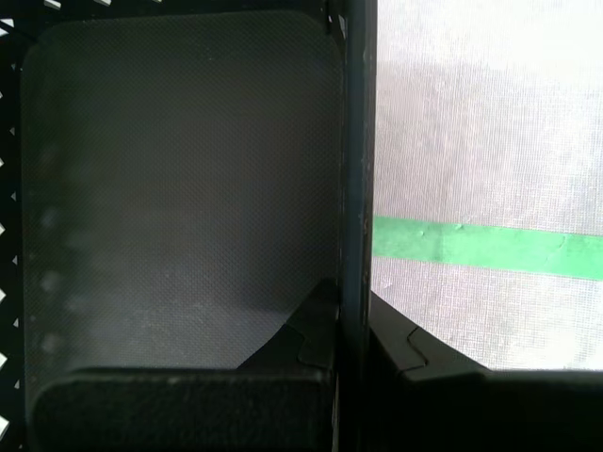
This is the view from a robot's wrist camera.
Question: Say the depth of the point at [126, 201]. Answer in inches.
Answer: Close to 6.5 inches.

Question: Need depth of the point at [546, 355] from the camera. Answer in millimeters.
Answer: Looks like 160 millimeters.

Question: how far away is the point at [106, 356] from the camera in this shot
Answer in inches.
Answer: Around 6.7 inches.

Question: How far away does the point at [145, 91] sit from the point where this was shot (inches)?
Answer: Looks like 6.4 inches.

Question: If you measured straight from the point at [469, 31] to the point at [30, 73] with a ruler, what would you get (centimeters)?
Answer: About 20.9 centimeters apart.

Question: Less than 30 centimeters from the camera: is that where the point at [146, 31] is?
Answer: yep

